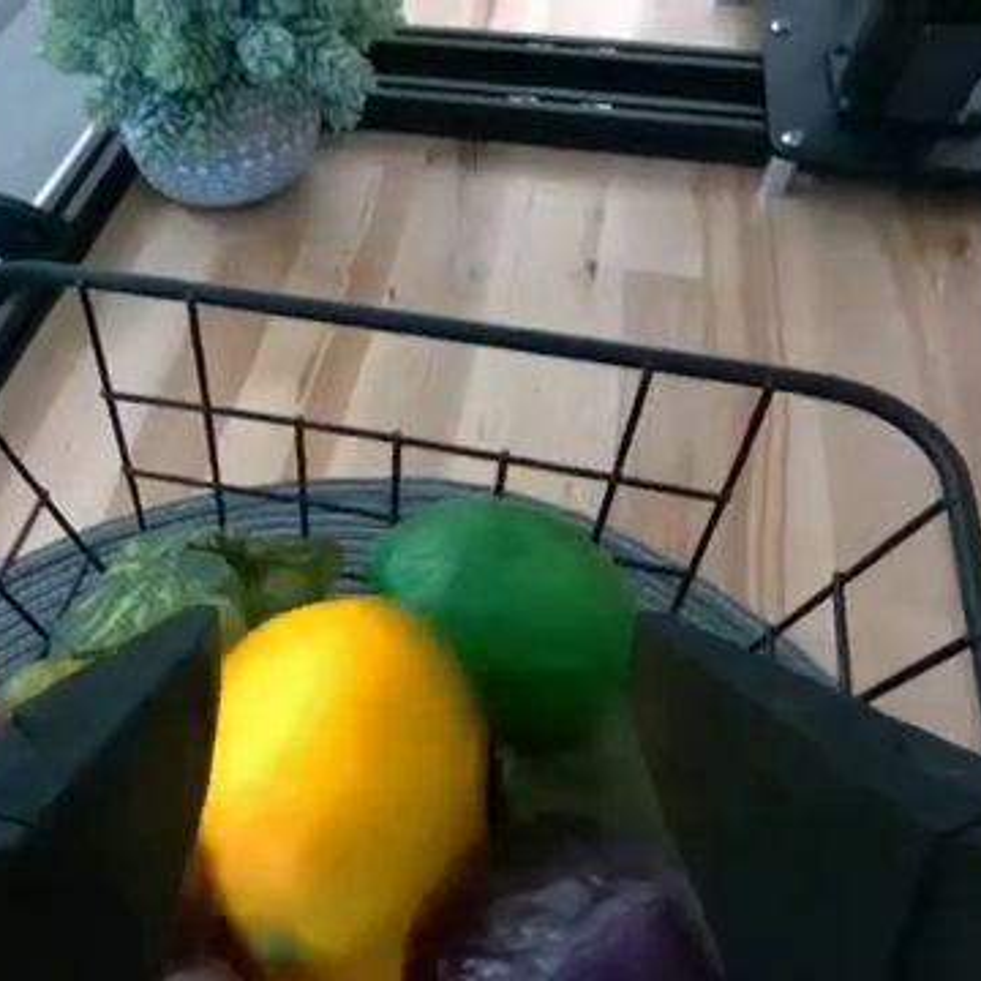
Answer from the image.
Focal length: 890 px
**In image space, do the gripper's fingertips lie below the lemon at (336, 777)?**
no

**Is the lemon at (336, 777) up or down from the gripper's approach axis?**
down

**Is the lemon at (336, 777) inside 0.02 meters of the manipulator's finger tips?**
no

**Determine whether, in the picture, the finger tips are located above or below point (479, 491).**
below

